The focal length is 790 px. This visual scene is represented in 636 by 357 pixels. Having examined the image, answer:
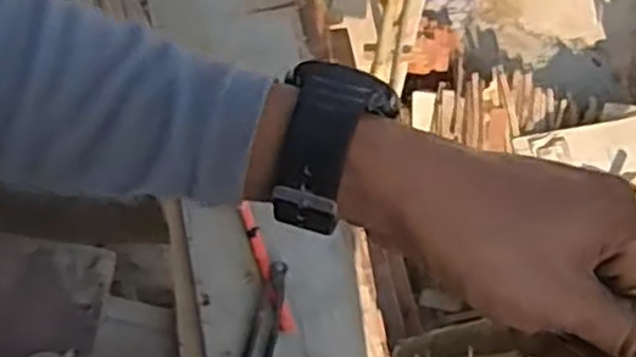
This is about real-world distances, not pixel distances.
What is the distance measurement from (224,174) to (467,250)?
0.298 feet

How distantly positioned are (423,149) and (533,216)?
0.144ft

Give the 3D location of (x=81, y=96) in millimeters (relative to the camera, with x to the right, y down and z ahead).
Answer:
(-87, -30, 284)

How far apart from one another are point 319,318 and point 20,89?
3.624ft

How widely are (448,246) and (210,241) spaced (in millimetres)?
1137

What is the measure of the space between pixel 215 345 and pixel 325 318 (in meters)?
0.194

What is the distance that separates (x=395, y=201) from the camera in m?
0.276

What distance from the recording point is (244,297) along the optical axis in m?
1.354

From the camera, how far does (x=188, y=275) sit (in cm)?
139.6

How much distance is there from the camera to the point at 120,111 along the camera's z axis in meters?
0.286

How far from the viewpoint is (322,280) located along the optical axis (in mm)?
1368

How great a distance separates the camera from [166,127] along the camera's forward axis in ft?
0.947

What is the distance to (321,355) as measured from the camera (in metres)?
1.330

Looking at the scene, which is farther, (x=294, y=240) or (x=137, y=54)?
(x=294, y=240)

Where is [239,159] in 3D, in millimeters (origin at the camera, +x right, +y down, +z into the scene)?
(-29, -7, 288)

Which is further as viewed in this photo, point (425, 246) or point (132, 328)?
point (132, 328)

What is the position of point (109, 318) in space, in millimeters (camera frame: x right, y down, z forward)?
(-377, 252, 1413)

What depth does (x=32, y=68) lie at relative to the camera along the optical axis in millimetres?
281

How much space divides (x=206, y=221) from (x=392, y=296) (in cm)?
34.9

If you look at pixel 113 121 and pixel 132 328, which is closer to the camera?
pixel 113 121

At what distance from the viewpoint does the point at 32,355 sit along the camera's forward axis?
1348 mm
